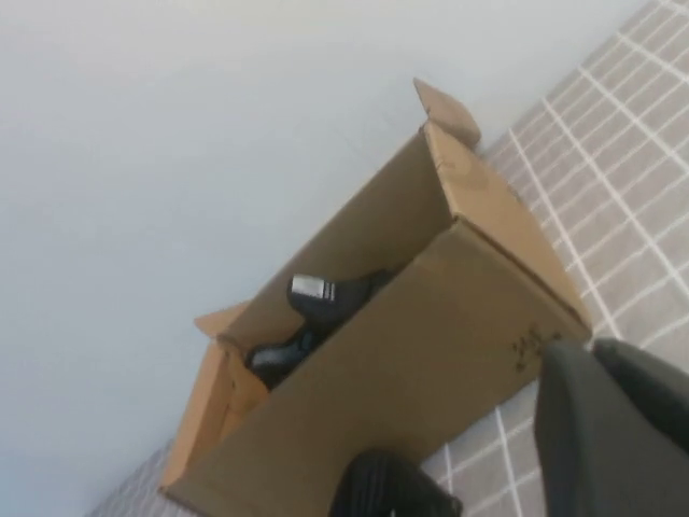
Comparing point (68,469) and the box @ (409,355), the smaller distance from the camera belongs to the box @ (409,355).
Measured from the camera, point (497,374) is 41 centimetres away.
A straight line from point (300,242) to the box @ (409,355) would be 44 centimetres long.
Of the two, point (592,206) and point (300,242), the one nearest the camera is point (592,206).
Seen from the camera, point (549,367) lies at a depth of 11 centimetres.
The z-distance from the camera to point (80,480) is 111 centimetres.
